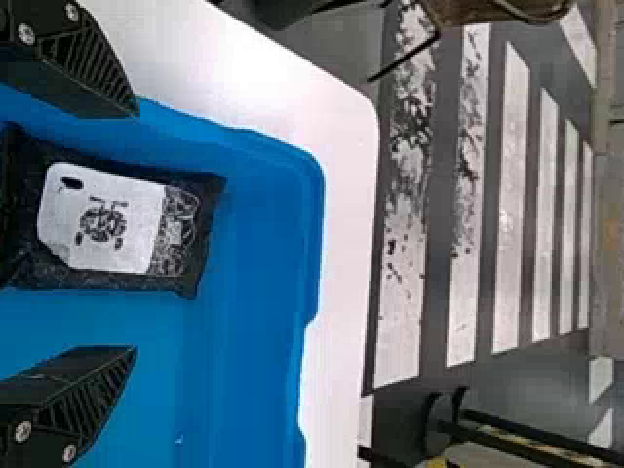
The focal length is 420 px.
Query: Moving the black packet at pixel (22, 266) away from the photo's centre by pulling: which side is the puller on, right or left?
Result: left
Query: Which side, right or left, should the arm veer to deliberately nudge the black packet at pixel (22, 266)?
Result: left
